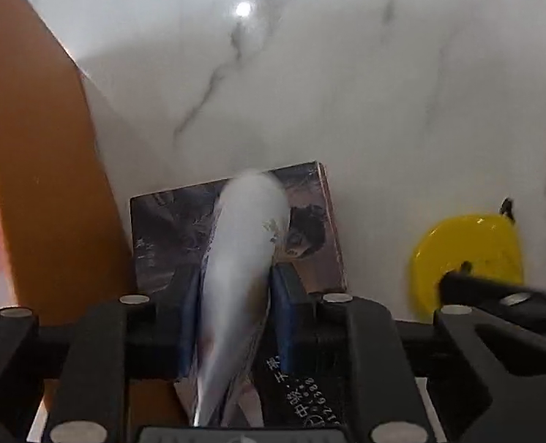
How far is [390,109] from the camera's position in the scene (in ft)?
0.847

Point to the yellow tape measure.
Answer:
[470,262]

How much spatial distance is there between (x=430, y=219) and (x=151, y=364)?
0.174 m

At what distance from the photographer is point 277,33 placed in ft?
0.913

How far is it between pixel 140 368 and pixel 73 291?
7.9cm

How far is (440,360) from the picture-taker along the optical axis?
0.092 metres

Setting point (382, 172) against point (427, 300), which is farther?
point (382, 172)

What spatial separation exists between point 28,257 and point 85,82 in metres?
0.170

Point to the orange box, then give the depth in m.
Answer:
[34, 171], 0.169 m

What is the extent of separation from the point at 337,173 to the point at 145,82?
0.114 m

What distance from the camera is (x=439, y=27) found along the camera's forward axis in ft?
0.881

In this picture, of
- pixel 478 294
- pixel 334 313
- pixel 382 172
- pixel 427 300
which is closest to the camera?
pixel 334 313

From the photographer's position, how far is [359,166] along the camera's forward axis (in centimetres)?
25.2

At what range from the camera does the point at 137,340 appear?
0.097m

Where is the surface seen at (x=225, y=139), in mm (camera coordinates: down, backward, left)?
(-40, -264, 23)

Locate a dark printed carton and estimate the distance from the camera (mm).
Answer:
(312,222), 222 mm

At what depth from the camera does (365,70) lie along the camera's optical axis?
0.266 meters

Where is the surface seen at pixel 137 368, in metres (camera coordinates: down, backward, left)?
(0.028, -0.097, 0.025)

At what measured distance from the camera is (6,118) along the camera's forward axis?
0.160m

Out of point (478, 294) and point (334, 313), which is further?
point (478, 294)

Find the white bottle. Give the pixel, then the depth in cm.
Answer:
[243,266], 13.5 cm
